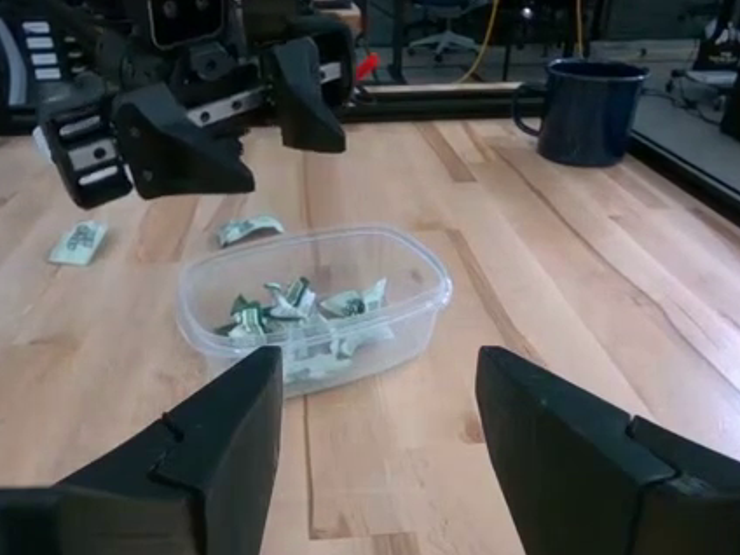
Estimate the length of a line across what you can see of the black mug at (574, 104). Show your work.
True size ≈ 10.9 cm
Opposite edges: (560, 163), (586, 61)
Size in pixels = √((586 − 560)² + (163 − 61)²) = 105 px
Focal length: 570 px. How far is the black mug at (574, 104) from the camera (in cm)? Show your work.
Distance = focal length × true size ÷ size in pixels = 570 × 10.9 ÷ 105 = 59.2 cm
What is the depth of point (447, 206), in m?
0.500
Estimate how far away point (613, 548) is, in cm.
6.5
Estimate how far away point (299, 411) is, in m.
0.292
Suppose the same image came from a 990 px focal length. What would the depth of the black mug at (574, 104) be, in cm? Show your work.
Distance = focal length × true size ÷ size in pixels = 990 × 10.9 ÷ 105 = 102.8 cm
